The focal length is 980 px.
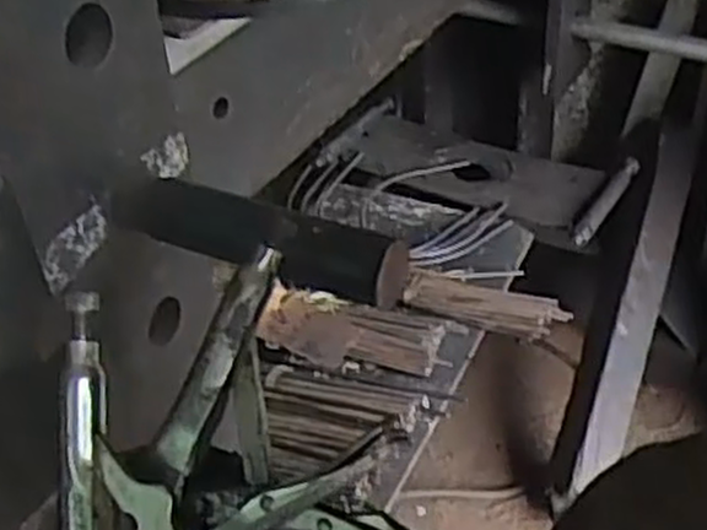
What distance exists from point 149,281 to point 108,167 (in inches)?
3.70

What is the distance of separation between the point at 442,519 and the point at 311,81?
843mm

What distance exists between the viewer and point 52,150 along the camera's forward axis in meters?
0.461

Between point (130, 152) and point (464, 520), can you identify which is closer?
point (130, 152)

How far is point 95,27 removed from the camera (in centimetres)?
46.5

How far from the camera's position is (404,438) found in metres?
1.038

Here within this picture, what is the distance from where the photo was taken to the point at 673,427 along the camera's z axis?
1.527 metres

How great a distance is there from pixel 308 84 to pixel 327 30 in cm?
4.5

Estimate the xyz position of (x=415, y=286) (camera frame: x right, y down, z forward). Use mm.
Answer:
(76, 26, 1198)

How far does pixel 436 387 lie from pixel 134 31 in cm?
69.7

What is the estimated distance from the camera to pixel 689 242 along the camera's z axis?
151.7cm

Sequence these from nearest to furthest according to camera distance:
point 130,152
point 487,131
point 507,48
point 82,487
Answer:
point 82,487 < point 130,152 < point 507,48 < point 487,131

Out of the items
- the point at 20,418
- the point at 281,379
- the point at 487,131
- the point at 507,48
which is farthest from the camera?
the point at 487,131

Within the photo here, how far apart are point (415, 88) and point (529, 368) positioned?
19.36 inches

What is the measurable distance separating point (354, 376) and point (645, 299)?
53.8cm

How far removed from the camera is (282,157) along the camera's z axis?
76.4 cm

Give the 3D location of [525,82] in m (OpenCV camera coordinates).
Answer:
(0.238, -0.252, 1.356)

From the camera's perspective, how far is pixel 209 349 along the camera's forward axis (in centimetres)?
36.6

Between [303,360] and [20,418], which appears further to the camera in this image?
[303,360]

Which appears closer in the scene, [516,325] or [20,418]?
[20,418]

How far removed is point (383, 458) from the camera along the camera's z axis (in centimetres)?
101.4

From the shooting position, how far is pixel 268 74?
2.333ft

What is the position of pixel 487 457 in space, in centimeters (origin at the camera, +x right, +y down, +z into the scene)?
(20.7, 29.6, 151.3)
